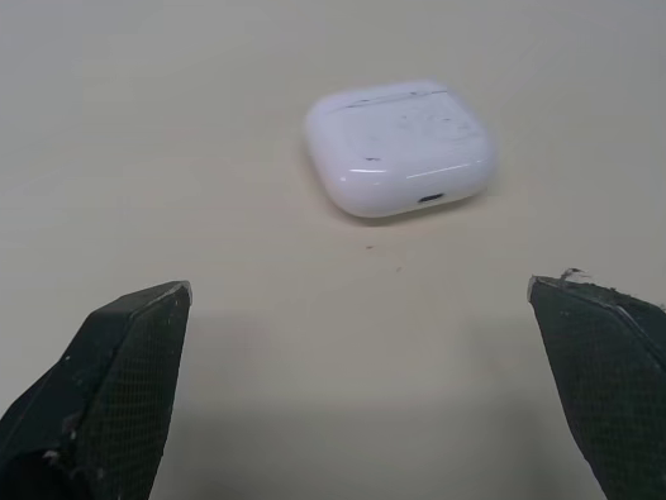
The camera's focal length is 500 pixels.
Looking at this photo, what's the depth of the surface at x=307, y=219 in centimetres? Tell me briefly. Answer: That's 13.9 cm.
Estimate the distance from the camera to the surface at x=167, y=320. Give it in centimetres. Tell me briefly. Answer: About 8.8 cm.
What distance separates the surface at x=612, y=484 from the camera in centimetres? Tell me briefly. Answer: Roughly 7.1 cm from the viewpoint.
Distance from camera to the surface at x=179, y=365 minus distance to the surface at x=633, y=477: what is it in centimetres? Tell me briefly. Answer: Roughly 2.4 cm farther from the camera.
